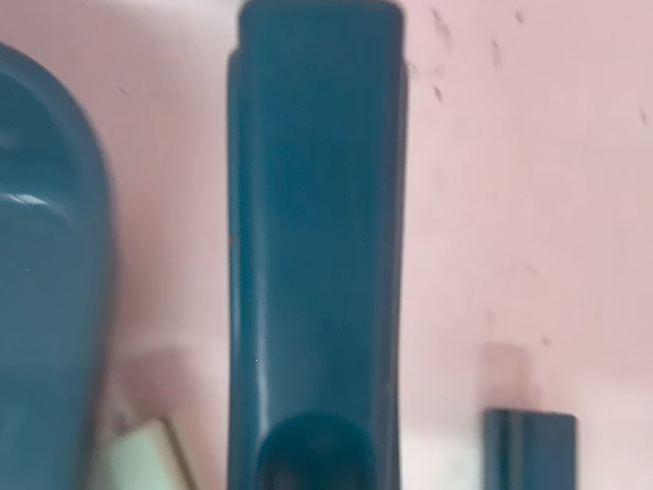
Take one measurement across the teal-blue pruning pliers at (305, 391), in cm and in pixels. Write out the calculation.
True span: about 2.2 cm
Endpoints: (230, 391), (398, 392)
Apparent span = sqrt((398 - 230)^2 + (392 - 391)^2) = 168 px
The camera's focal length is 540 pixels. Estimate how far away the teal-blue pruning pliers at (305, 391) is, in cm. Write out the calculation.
Distance from the camera = focal length * true span / apparent span = 540 * 2.2 / 168 = 7.1 cm
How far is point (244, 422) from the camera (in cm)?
7.2
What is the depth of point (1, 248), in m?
0.208
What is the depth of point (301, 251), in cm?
6.9
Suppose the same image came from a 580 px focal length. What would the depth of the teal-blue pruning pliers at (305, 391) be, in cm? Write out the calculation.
Distance from the camera = focal length * true span / apparent span = 580 * 2.2 / 168 = 7.6 cm
